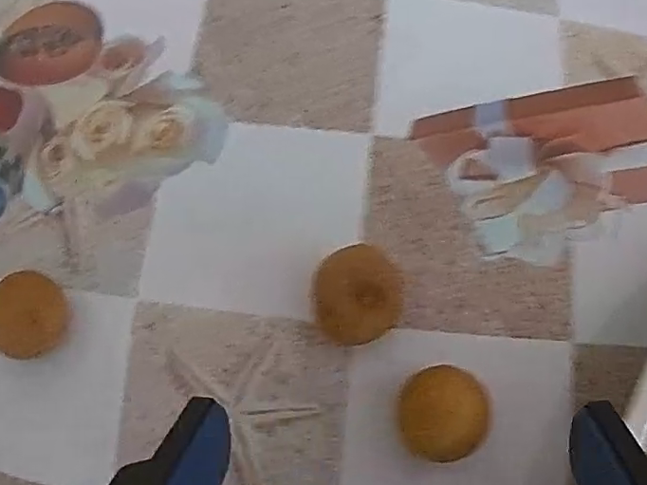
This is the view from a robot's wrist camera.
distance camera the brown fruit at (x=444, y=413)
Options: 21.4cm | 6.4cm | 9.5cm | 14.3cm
14.3cm
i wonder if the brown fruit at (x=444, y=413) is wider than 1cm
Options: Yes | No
Yes
